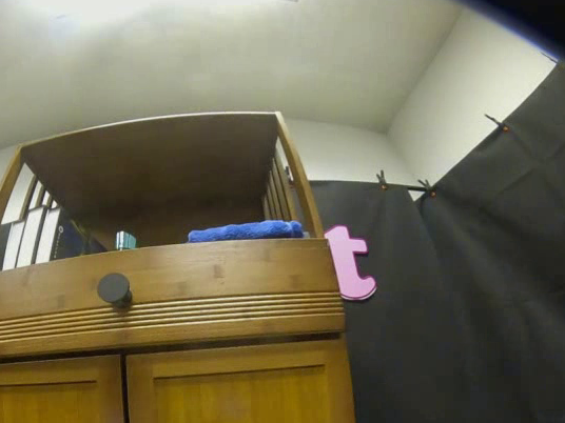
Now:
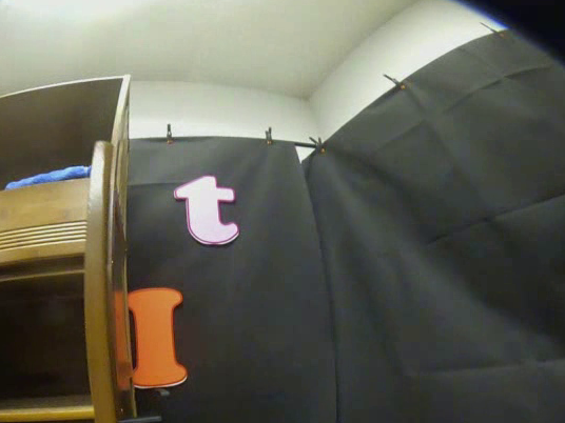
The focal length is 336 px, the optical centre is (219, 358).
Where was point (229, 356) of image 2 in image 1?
[380, 412]
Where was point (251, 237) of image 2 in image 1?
[386, 290]
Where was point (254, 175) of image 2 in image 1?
[379, 223]
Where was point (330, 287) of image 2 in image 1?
[463, 337]
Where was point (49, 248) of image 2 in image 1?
[288, 322]
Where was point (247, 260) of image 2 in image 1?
[385, 314]
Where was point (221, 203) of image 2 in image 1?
[356, 255]
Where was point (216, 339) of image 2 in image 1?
[368, 396]
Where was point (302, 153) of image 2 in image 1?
[414, 197]
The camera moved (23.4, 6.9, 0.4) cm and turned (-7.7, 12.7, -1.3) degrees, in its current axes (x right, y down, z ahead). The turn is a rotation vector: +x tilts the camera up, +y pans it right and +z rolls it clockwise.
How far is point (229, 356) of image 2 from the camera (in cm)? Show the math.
In image 1: (380, 412)
Lens distortion: too large to triangulate
Estimated depth ≈ 101.3 cm
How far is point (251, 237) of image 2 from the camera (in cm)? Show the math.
In image 1: (386, 290)
Lens distortion: too large to triangulate
Estimated depth ≈ 102.6 cm
